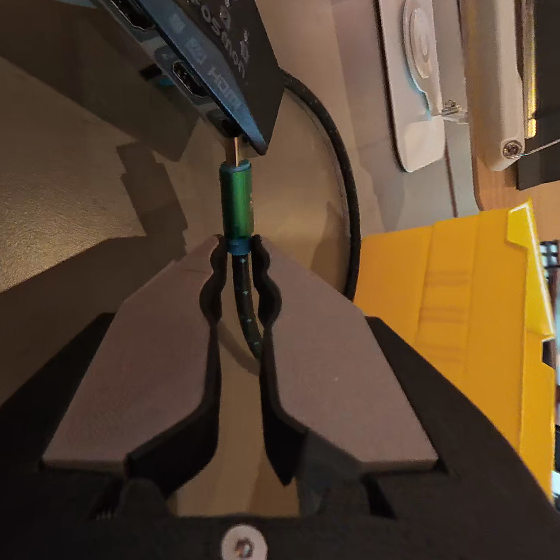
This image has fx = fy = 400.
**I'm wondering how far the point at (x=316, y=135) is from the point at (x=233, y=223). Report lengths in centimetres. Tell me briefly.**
Around 13.8 cm, point to point.

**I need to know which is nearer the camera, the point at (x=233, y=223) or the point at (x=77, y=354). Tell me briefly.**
The point at (x=77, y=354), by the look of it.

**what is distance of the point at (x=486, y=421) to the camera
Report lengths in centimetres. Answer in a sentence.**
The depth is 7.5 cm.

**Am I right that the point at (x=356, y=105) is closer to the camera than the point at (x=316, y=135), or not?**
Nope.

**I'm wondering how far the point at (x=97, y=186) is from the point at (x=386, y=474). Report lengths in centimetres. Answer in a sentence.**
It comes to 12.0 cm.

